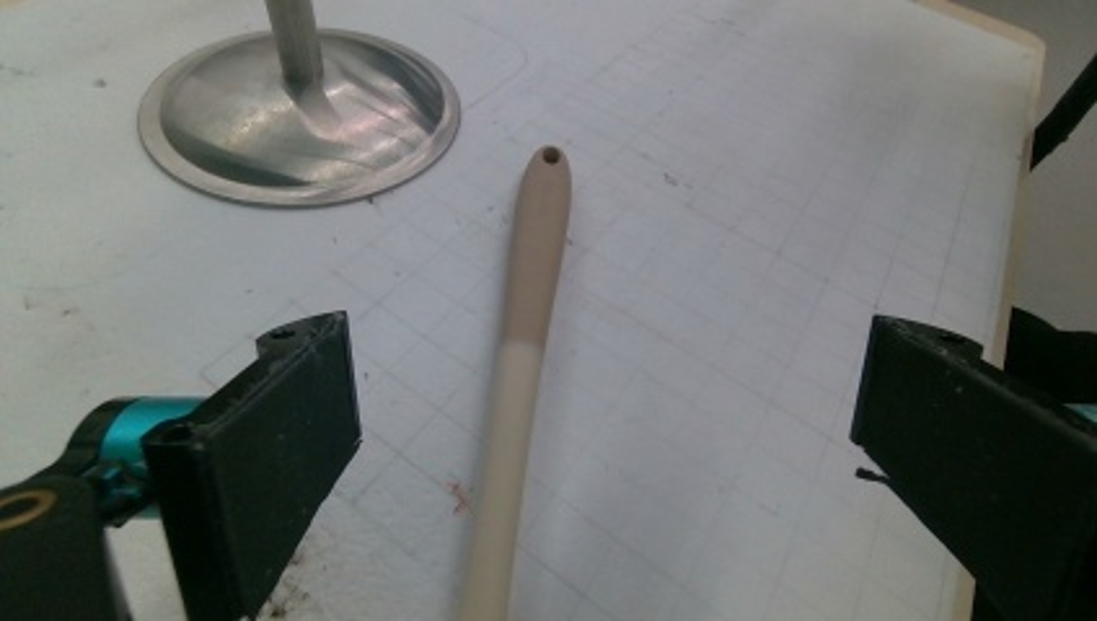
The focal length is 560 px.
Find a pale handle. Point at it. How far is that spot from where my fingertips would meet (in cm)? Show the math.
Where the fingertips would meet: pixel (596, 347), depth ≈ 11.4 cm
Pale handle: pixel (542, 208), depth ≈ 23.5 cm
Ahead = object depth - fingertip depth = 23.5 - 11.4 = 12.1 cm
Right of the fingertips ≈ -1.2 cm
Down from the fingertips ≈ -5.0 cm
Distance = √(ahead² + right² + down²) = √(12.1² + (-1.2)² + (-5.0)²) = 13.1 cm
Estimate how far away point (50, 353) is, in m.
0.183
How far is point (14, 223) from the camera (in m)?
0.212
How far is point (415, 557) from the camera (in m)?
0.161
